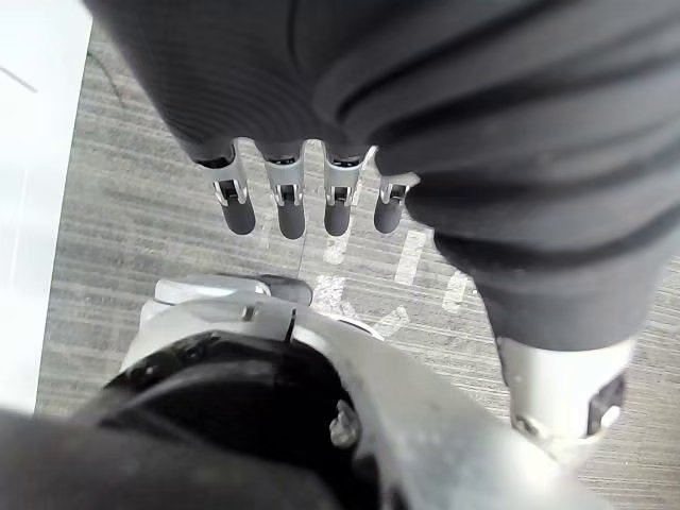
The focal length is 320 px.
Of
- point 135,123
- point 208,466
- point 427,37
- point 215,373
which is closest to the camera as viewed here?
point 427,37

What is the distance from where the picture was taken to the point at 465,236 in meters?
0.065

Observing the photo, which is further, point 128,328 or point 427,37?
point 128,328

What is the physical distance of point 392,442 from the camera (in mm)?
73

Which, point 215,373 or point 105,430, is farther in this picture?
point 215,373

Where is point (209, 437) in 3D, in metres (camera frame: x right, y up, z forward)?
(-0.033, -0.041, 0.077)

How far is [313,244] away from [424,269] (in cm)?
22.8

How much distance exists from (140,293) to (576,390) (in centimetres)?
66.1

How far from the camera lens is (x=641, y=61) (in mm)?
42

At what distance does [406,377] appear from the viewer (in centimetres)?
8.8

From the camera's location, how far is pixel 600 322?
64 millimetres

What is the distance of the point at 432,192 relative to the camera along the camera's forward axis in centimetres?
6.5

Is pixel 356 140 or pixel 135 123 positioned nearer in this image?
pixel 356 140

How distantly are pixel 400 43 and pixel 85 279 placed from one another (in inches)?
27.55

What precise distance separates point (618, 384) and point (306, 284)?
0.565 metres

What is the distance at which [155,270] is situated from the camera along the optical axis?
578 millimetres

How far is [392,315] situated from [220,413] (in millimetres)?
582

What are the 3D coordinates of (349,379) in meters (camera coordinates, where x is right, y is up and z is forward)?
(0.000, -0.031, 0.089)

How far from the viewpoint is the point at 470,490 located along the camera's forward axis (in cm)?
6.6

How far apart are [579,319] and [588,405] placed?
2.7 cm

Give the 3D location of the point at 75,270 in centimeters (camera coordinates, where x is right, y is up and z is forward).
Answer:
(-47.5, -0.7, 56.0)

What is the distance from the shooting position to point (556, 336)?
2.67 inches

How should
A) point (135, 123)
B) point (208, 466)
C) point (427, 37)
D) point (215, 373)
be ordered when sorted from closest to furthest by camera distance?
point (427, 37), point (208, 466), point (215, 373), point (135, 123)
